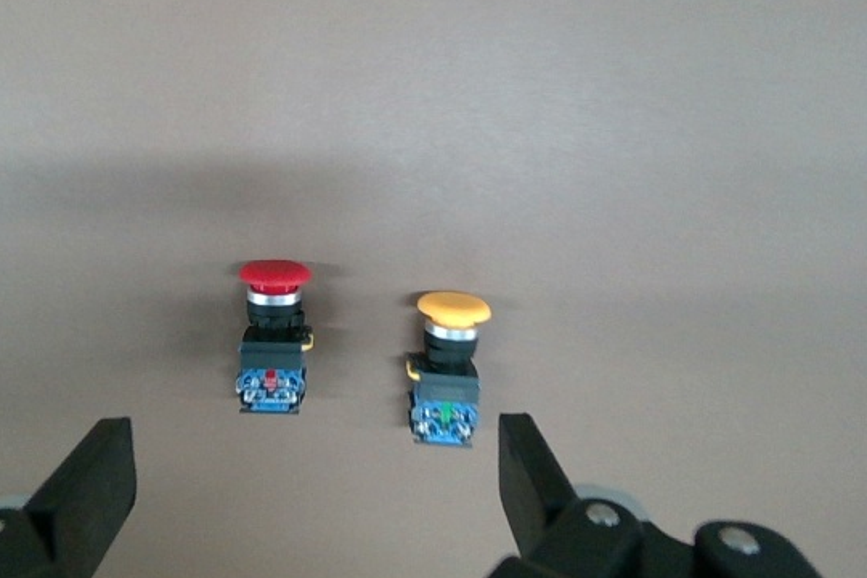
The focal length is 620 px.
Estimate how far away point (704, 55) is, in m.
0.33
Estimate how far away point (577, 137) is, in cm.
33.4
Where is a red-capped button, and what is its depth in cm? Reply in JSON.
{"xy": [268, 276], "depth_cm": 31.2}
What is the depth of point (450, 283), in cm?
34.3
